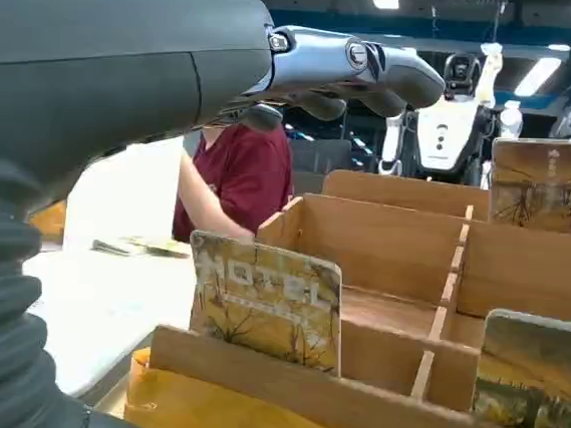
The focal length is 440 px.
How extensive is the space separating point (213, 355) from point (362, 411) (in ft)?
0.171

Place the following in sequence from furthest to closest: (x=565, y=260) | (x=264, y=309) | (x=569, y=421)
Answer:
1. (x=565, y=260)
2. (x=264, y=309)
3. (x=569, y=421)

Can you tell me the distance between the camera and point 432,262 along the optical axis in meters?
0.227

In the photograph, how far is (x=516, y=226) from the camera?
20.9 centimetres

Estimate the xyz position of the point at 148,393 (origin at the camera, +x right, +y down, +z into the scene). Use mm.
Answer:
(-46, 61, 153)

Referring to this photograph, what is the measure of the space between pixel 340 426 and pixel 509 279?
0.433 ft

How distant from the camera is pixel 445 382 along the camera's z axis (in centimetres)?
13.9

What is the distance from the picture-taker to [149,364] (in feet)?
0.527

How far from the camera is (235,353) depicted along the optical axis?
0.143 m

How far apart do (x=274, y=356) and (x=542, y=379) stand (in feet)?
0.256

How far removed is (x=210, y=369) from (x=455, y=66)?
2312 mm

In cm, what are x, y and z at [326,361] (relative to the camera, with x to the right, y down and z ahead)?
(1.3, 4.5, 13.2)

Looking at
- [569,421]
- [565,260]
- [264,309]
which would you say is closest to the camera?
[569,421]

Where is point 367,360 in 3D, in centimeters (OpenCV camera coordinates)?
(2.9, 5.1, 15.0)

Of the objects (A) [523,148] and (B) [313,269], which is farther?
(A) [523,148]

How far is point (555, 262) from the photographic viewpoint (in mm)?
202

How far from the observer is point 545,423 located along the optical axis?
0.337ft

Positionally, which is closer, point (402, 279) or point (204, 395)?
point (204, 395)

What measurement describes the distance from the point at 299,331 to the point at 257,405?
0.029 metres

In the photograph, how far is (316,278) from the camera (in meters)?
0.124

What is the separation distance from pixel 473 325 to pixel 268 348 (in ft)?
0.402

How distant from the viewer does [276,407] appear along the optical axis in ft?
0.452

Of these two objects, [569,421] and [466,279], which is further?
[466,279]
